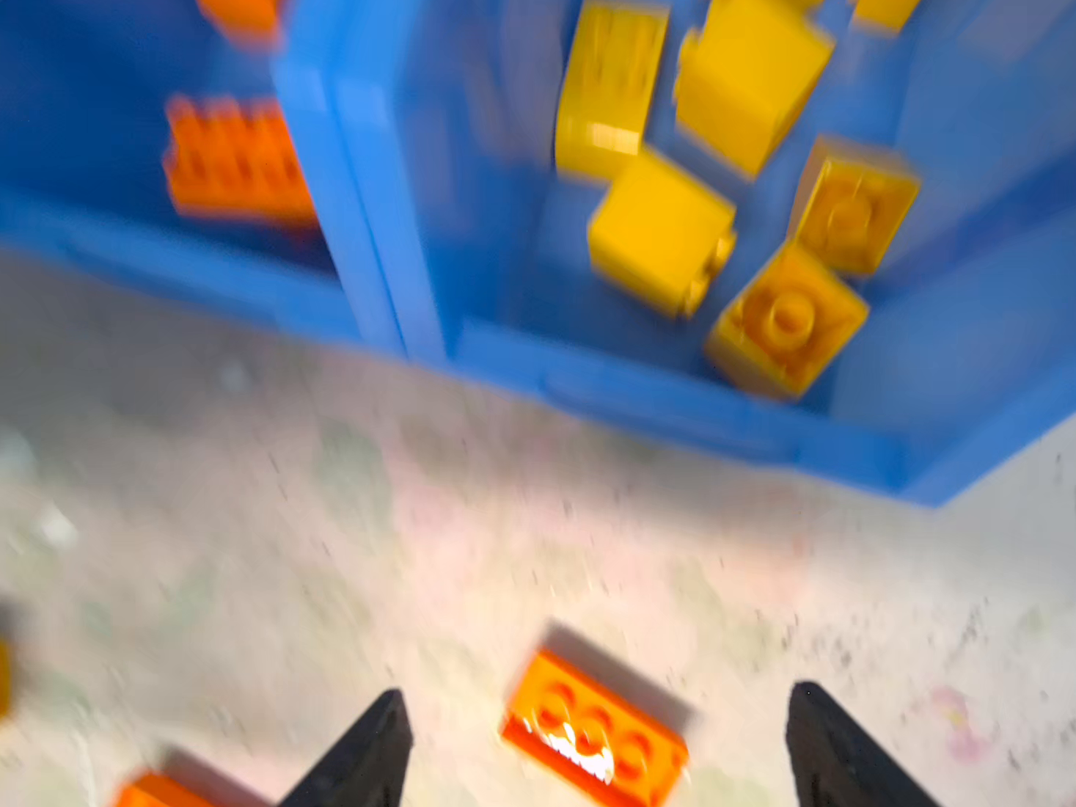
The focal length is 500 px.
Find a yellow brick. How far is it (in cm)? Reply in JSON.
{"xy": [754, 61], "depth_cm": 17.0}
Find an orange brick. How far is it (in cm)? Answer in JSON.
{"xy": [573, 725], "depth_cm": 18.3}
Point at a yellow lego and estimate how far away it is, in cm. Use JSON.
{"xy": [661, 235], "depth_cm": 16.8}
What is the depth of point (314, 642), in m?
0.202
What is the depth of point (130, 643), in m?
0.206
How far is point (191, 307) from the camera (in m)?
0.215
